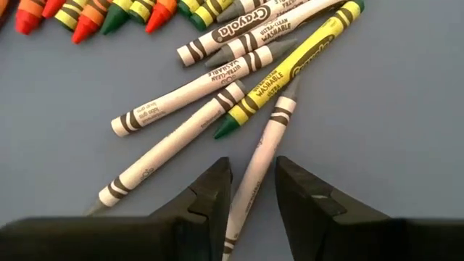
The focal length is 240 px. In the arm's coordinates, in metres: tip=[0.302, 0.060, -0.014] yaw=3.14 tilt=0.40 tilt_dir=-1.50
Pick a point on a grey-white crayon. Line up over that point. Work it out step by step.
Grey-white crayon: at (263, 154)
Going straight down, the gripper lands at: (255, 169)
Error right in the picture ~ 0.003 m
Error up in the picture ~ 0.007 m
Picture right, in the arm's axes = (cos(yaw), sin(yaw)) = (cos(3.14), sin(3.14)) = (-1.000, 0.002)
Picture up, in the arm's axes = (-sin(yaw), cos(yaw)) = (-0.002, -1.000)
Move = error right * picture right + error up * picture up = 0.003 * (-1.000, 0.002) + 0.007 * (-0.002, -1.000) = (-0.003, -0.007) m
Target = tip + move = (0.302, 0.060) + (-0.003, -0.007) = (0.299, 0.053) m
Distance to move = sqrt((-0.003)**2 + (-0.007)**2) = 0.008 m
Lined up before moving (within 0.02 m)? 0.008 < 0.02, so yes
